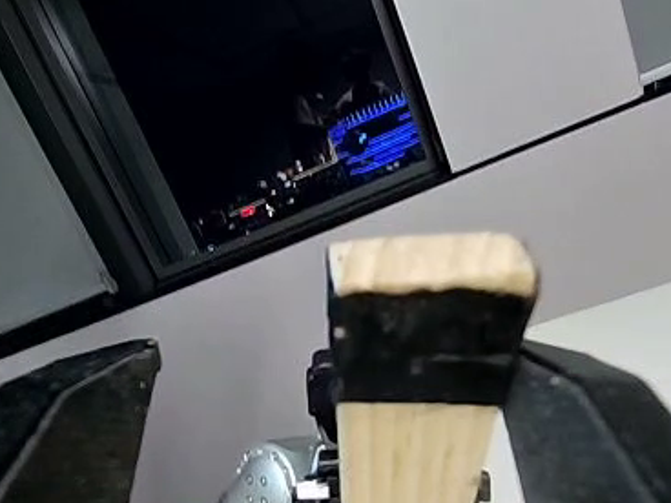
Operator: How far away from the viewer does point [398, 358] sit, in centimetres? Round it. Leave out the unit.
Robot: 9
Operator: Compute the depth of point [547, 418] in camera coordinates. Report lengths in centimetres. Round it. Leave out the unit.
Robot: 8
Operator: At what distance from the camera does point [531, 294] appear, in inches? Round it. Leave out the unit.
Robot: 3
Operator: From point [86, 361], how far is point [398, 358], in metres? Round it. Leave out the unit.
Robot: 0.05
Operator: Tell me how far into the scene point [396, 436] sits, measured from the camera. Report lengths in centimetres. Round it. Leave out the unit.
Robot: 10
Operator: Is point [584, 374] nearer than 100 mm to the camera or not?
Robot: Yep.
